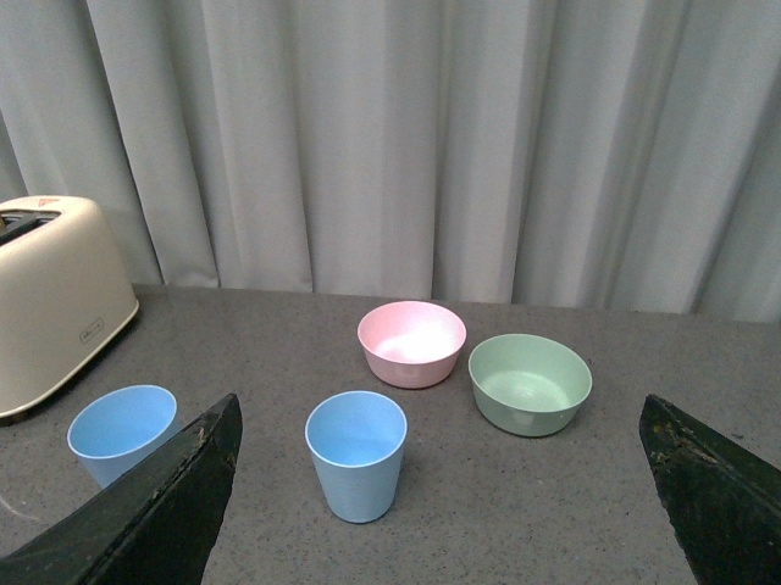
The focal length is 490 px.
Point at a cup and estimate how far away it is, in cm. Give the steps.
Pixel: (356, 429)
Endpoints: (341, 517), (362, 390)
Apparent size = √((362 − 341)² + (517 − 390)²) = 129 px
Real size ≈ 9.8 cm
Distance from the camera = focal length × real size ÷ apparent size = 490 × 9.8 ÷ 129 = 37.2 cm
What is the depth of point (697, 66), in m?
0.55
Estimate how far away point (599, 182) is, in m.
0.59
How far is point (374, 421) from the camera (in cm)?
40.6
